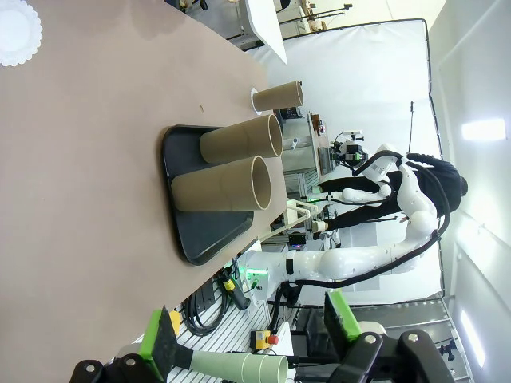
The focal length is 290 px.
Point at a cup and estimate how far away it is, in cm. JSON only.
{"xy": [238, 185], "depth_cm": 41.4}
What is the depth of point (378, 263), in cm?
87.3
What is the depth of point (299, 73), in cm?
278.2
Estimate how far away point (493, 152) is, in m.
2.048
